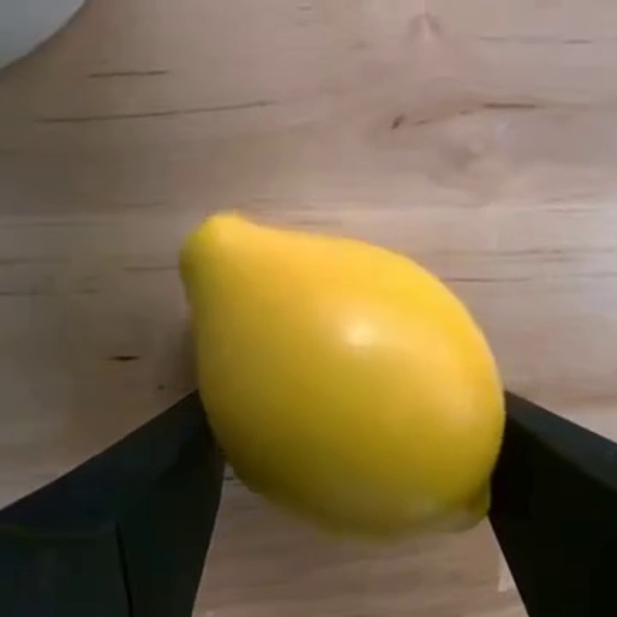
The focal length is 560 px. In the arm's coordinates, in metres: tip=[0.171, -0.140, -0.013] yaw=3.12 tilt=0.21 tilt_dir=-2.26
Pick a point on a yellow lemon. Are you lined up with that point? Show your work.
Yellow lemon: at (340, 377)
Spot straight below the gripper: (353, 405)
Gap right in the picture: about -0.010 m
Gap up in the picture: about 0.018 m
Picture right, in the arm's axes = (cos(yaw), sin(yaw)) = (cos(3.12), sin(3.12)) = (-1.000, 0.022)
Picture up, in the arm's axes = (-sin(yaw), cos(yaw)) = (-0.022, -1.000)
Move = gap right * picture right + gap up * picture up = -0.010 * (-1.000, 0.022) + 0.018 * (-0.022, -1.000) = (0.010, -0.018) m
Goal = tip + move = (0.171, -0.140) + (0.010, -0.018) = (0.181, -0.158) m
Distance to move = sqrt(0.010^2 + (-0.018)^2) = 0.021 m
Lined up (within 0.02 m)? 0.021 >= 0.02, so no
